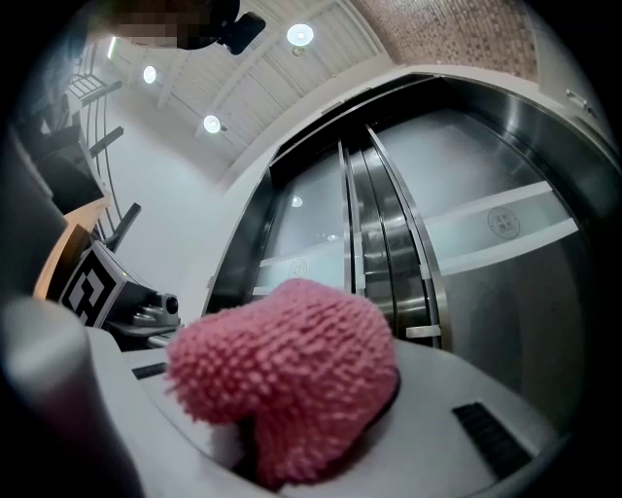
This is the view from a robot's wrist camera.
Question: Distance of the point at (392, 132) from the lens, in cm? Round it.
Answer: 82 cm

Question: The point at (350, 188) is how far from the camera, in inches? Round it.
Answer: 30 in

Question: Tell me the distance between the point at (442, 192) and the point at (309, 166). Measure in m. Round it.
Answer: 1.15 m

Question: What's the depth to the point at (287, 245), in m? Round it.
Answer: 0.89 m

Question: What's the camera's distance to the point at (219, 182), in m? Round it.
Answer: 4.02 m

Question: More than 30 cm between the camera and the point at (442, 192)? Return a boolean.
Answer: True

